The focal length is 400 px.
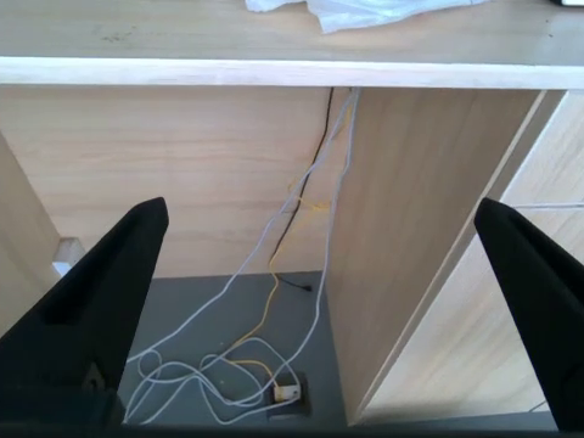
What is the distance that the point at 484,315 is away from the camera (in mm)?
575

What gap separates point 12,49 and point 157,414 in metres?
0.964

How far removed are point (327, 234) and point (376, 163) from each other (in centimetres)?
44.1

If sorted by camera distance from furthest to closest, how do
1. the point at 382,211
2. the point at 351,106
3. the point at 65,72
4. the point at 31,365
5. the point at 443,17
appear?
the point at 351,106 > the point at 382,211 > the point at 443,17 > the point at 65,72 > the point at 31,365

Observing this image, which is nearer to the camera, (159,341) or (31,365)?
(31,365)

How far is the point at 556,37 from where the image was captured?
0.318 metres

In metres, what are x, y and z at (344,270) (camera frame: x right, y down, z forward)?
(0.129, 0.129, 0.988)

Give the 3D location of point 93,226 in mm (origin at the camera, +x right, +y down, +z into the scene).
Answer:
(-531, 22, 1065)

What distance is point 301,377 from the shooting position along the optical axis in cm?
106.9

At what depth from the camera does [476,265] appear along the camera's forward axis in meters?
0.479

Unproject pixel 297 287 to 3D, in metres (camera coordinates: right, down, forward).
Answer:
(0.014, 0.212, 1.220)

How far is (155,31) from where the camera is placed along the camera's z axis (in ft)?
0.976

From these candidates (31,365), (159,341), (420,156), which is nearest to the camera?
(31,365)

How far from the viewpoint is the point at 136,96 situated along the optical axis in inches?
31.93

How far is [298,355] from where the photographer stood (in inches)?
43.38

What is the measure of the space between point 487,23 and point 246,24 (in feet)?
0.643

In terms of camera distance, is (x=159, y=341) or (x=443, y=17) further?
(x=159, y=341)

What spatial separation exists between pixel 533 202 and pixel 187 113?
66.8 centimetres

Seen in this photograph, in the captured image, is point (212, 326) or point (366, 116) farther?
point (212, 326)

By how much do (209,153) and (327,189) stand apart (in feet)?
0.990

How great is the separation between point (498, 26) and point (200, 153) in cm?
70.5

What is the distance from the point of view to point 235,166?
0.951 m

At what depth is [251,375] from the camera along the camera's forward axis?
1064 millimetres
